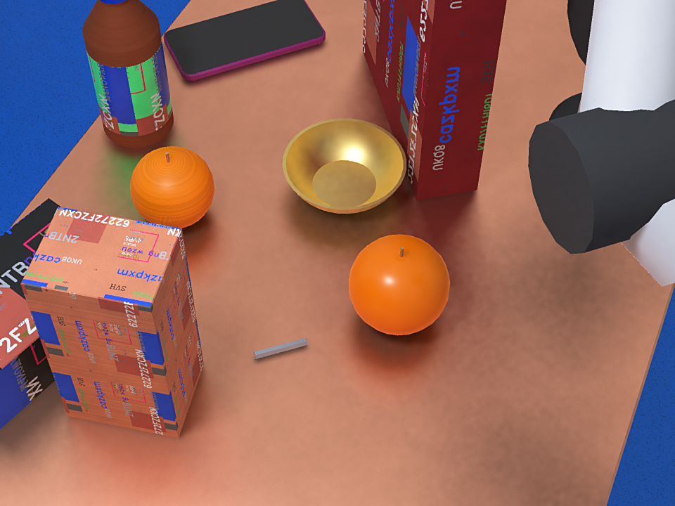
Seen from the camera, the bowl at 344,165 lies at a depth of 1.028 m.
The z-distance from the camera to the surface at 500,88 is 1.096 m.
From the lens, the box at 117,320 is about 0.745 m away.
In the depth comparison of the phone at 242,38 and the surface at 510,502, the closer one is the surface at 510,502.
The straight-line distance between the bowl at 344,165 and the phone at 242,38 is 0.194 m.
From the viewpoint of this photo, the surface at 62,364 is 0.808 m away.
